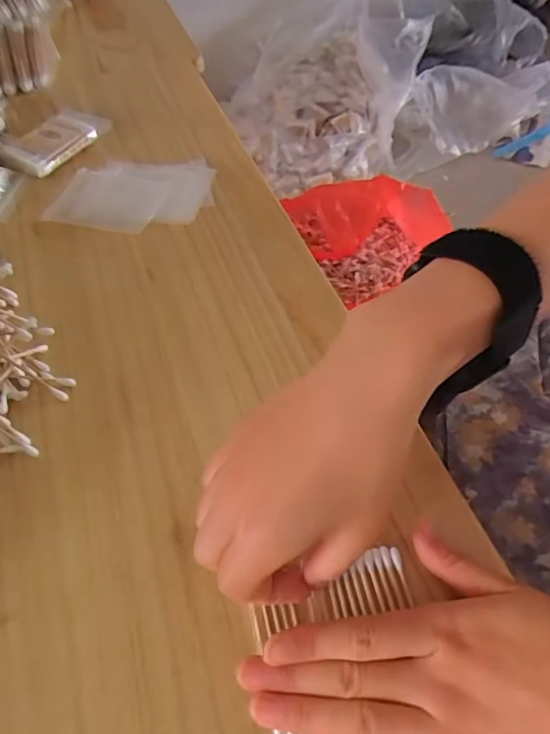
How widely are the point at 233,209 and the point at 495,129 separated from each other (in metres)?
1.109

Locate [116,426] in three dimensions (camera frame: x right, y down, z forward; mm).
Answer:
(-99, 37, 322)

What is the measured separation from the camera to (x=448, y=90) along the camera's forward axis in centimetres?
127.1

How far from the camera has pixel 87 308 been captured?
0.375 meters

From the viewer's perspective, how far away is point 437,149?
123.4 cm

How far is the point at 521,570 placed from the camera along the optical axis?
1.102 feet

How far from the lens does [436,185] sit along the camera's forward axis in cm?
126.9

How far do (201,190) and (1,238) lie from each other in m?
0.170

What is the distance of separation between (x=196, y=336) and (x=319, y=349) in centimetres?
8.6

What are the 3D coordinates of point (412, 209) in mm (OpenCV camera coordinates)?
(233, -267, 873)

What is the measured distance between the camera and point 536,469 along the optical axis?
329 mm

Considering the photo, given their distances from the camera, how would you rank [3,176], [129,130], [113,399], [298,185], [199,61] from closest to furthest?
[113,399] < [3,176] < [129,130] < [199,61] < [298,185]

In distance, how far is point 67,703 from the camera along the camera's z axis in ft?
0.791

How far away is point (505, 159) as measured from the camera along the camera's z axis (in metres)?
1.281

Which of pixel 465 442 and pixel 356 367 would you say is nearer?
pixel 356 367

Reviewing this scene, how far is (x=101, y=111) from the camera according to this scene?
55.8 centimetres

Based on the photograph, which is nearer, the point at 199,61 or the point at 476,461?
the point at 476,461

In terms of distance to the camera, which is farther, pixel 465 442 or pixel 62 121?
pixel 62 121

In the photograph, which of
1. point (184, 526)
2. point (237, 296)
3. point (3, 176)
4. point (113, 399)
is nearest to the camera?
point (184, 526)

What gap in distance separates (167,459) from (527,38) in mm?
1552

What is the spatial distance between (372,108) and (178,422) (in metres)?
1.104

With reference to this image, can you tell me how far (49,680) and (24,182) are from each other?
0.391 metres

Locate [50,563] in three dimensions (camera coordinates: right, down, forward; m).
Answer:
(-0.121, 0.107, 0.279)
